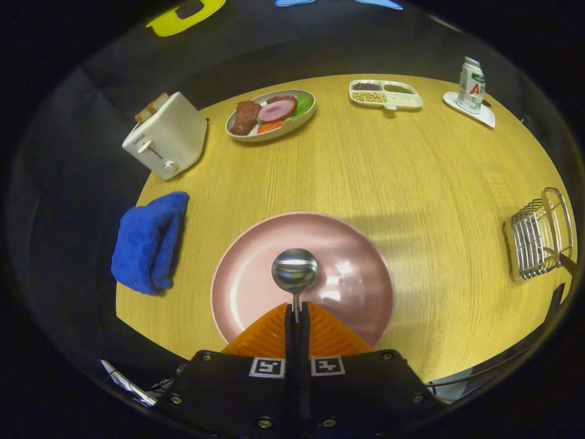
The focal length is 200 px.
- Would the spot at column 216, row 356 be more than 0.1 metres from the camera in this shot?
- nope
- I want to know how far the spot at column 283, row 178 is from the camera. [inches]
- I'd say 11.7 inches.
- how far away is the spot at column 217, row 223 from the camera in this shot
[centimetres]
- The spot at column 217, row 223 sits about 29.8 centimetres away.
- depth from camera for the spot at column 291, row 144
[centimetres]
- Estimated at 32.7 centimetres.
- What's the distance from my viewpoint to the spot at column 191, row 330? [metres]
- Close to 0.232 metres.
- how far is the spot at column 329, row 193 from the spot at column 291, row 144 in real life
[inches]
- roughly 5.4 inches
